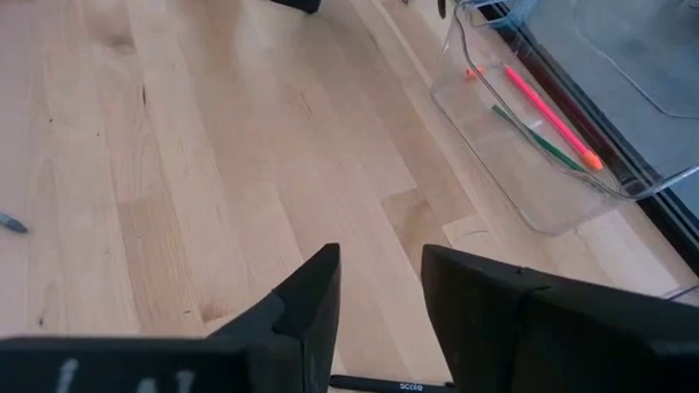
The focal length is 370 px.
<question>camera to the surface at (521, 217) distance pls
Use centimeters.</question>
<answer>40</answer>
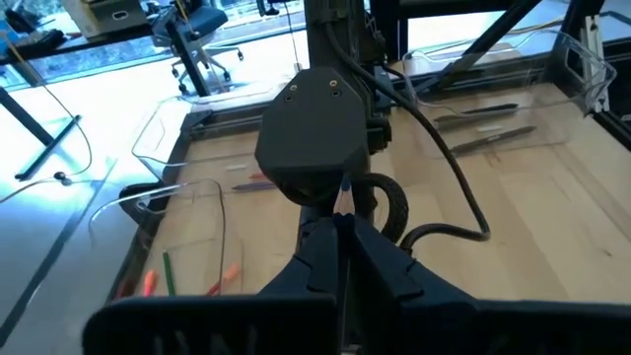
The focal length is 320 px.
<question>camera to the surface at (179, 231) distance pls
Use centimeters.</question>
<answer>50</answer>
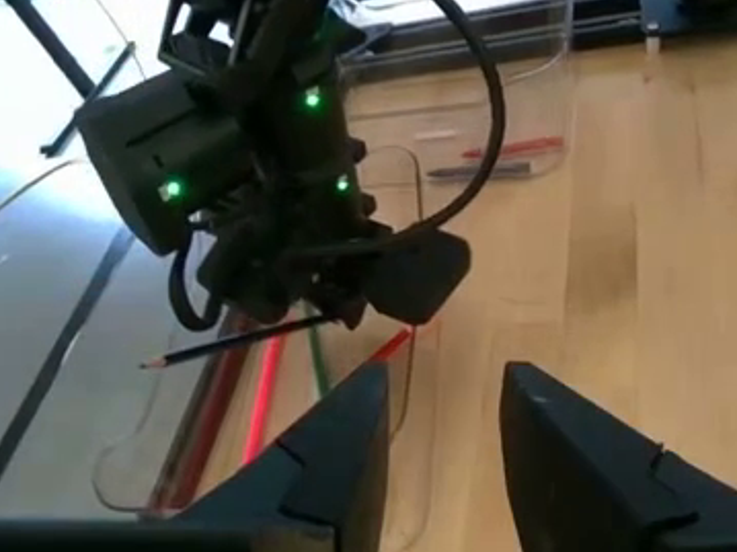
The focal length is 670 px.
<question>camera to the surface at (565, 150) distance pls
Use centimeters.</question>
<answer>55</answer>
